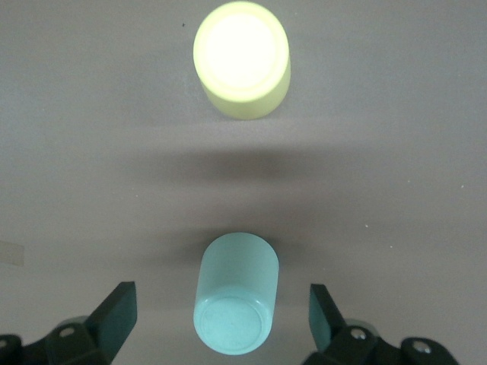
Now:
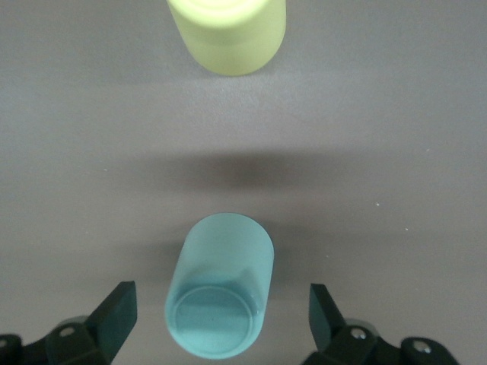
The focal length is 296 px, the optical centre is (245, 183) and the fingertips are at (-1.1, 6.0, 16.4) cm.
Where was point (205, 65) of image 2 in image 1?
[223, 111]
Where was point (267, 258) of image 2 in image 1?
[273, 270]
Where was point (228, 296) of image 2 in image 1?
[243, 305]
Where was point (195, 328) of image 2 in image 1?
[217, 330]
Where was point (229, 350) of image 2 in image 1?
[244, 348]
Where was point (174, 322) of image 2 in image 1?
[201, 326]
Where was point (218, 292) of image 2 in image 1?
[236, 302]
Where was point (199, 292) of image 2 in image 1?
[221, 302]
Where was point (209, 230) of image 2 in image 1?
[224, 247]
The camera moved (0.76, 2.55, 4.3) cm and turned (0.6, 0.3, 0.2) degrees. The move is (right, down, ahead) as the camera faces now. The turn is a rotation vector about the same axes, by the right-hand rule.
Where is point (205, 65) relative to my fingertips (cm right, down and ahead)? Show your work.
Same point in image 1: (223, 111)
Lens distortion: small
With the camera's turn undone = (223, 111) rotated by (-0.6, -0.3, -0.2) degrees = (221, 114)
Parallax in y = 114 - 65 = 49 px
Pixels from centre = 114 - 183 = -69 px
Depth = (focal length · move down - pixels from centre · move ahead) / parallax = (296 · 2.55 - (-69) · 4.3) / 49 = (754.8 - (-296.7)) / 49 = 1051.5 / 49 = 21.5 cm
Right of the camera ≈ -2.9 cm
Down from the camera ≈ -8.7 cm
Offset = (right, down, depth) - fingertips = (-2.9, -8.7, 21.5) - (-1.1, 6.0, 16.4) = (-1.8, -14.7, 5.1) cm
Would the fingertips close on that exact spot? no
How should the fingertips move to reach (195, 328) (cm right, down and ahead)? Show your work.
Same point in image 1: (217, 330)
Lens distortion: small
With the camera's turn undone = (217, 330) rotated by (-0.6, -0.3, -0.2) degrees = (216, 334)
Parallax in x = 216 - 195 = 21 px
Pixels from centre = 216 - 245 = -29 px
Depth = (focal length · move right - pixels from centre · move ahead) / parallax = (296 · 0.76 - (-29) · 4.3) / 21 = (224.96 - (-124.7)) / 21 = 349.66 / 21 = 16.7 cm
Right of the camera = (x - centre x) · depth / focal length = (195 - 245) · 16.7 / 296 = -2.8 cm
Down from the camera = (y - centre y) · depth / focal length = (328 - 183) · 16.7 / 296 = 8.2 cm
Offset = (right, down, depth) - fingertips = (-2.8, 8.2, 16.7) - (-1.1, 6.0, 16.4) = (-1.7, 2.2, 0.3) cm
Would the fingertips close on that exact spot? no
